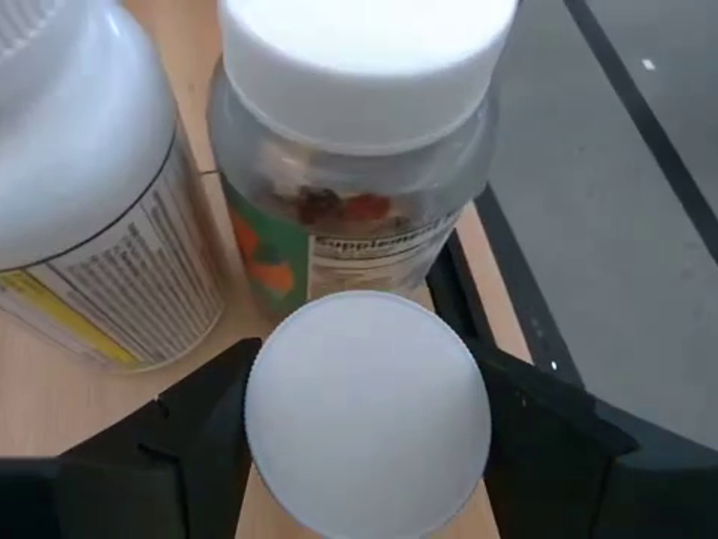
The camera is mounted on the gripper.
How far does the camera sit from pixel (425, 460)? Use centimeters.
Maybe 8.5 centimeters.
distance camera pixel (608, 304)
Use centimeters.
Close to 113.1 centimeters.
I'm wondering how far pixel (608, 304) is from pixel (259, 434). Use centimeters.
About 119.5 centimeters, straight-line.
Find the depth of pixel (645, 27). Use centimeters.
The depth is 153.0 centimeters.
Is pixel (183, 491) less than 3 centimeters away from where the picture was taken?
No.
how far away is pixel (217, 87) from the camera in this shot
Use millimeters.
Estimated at 97 millimeters.
